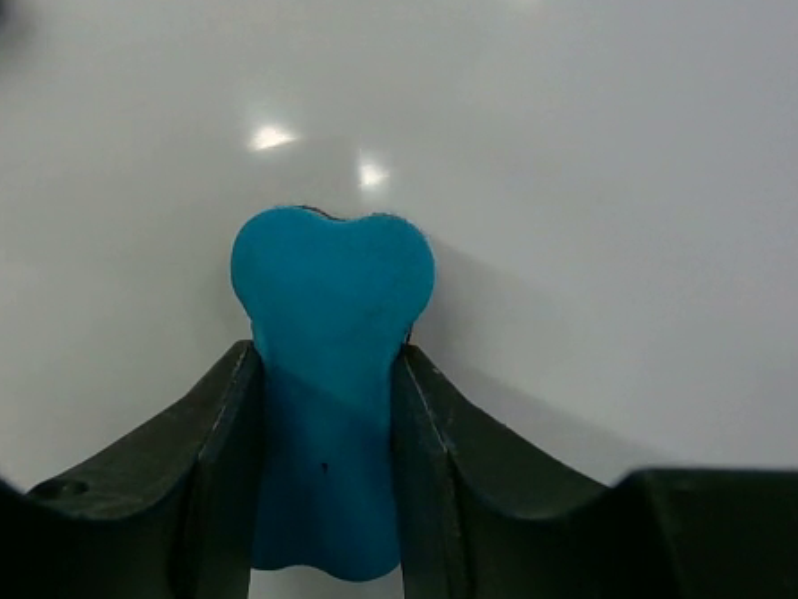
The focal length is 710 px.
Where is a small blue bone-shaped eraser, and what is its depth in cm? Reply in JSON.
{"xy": [335, 290], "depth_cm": 13.3}
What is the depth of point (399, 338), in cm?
13.3
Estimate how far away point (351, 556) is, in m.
0.14
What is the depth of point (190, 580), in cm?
7.5
